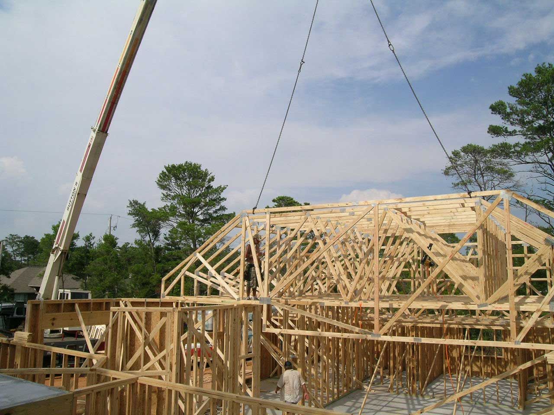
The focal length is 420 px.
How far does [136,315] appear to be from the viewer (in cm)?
952

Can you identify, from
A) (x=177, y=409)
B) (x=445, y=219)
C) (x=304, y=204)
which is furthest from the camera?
(x=304, y=204)

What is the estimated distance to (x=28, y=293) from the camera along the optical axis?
40406 millimetres

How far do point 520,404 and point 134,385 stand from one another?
11.7 meters

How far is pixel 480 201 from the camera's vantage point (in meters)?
9.31

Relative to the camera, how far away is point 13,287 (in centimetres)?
4006

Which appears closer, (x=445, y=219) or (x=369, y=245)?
(x=369, y=245)

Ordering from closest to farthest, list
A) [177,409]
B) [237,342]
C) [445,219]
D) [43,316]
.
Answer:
[177,409] < [237,342] < [43,316] < [445,219]

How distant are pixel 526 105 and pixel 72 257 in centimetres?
3762

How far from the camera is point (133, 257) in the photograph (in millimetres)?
36531

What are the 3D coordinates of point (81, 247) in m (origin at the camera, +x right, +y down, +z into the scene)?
(-17.77, 3.64, 38.59)

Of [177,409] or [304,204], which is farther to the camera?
[304,204]

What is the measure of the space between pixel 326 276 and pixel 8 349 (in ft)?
33.2

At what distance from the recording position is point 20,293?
40188 millimetres

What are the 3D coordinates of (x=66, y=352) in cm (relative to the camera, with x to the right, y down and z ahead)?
(-486, 335, 977)

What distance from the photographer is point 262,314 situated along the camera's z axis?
11.7 metres

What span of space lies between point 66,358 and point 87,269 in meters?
27.0

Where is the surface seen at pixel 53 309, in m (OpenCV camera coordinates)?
(-6.36, 2.90, 12.09)

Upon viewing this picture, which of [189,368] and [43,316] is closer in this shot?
[189,368]

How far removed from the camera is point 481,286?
8422 mm

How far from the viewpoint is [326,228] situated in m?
14.5

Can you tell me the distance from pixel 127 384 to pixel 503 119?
3170cm

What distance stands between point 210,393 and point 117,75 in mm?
8772
